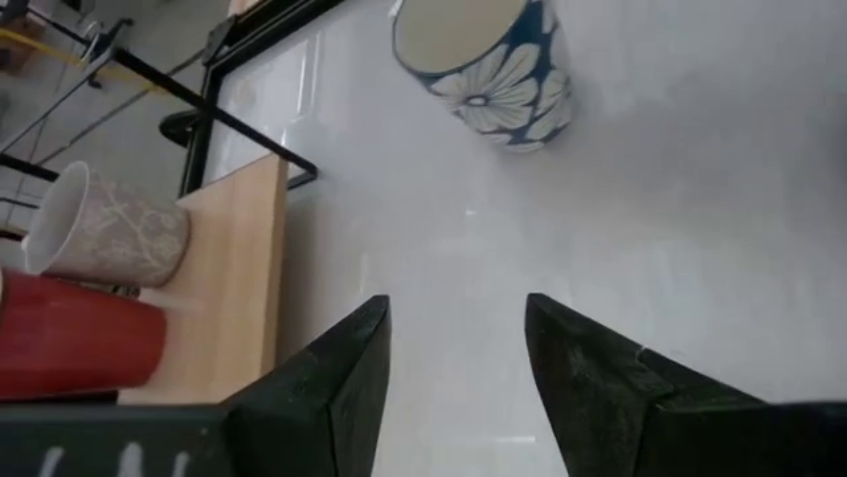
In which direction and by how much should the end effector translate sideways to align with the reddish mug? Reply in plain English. Looks like 27.5 centimetres to the left.
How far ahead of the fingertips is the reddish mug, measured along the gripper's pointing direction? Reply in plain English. That'd be 18.3 centimetres.
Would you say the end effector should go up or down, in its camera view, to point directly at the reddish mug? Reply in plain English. Direction: down.
